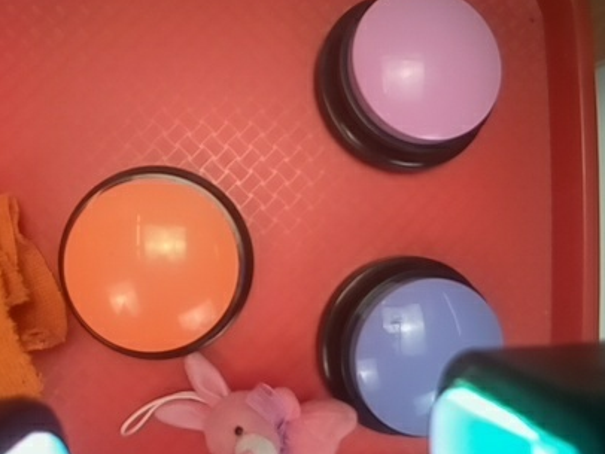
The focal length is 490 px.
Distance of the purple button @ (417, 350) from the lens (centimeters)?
21.4 centimeters
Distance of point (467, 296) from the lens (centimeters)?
22.1 centimeters
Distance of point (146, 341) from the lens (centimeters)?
19.1 centimeters
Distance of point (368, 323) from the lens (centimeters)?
21.1 centimeters
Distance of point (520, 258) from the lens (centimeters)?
26.4 centimeters
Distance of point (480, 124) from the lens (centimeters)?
23.3 centimeters
